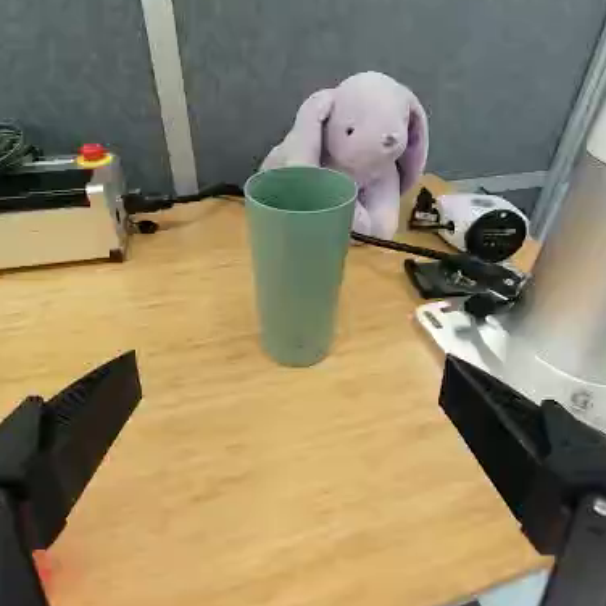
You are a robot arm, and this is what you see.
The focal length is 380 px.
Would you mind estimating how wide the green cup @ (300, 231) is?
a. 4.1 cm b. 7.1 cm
b.

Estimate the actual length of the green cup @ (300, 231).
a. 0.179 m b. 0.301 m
a.

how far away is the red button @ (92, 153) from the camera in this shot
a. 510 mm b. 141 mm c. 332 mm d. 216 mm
a.

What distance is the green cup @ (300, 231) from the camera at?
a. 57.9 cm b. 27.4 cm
b.

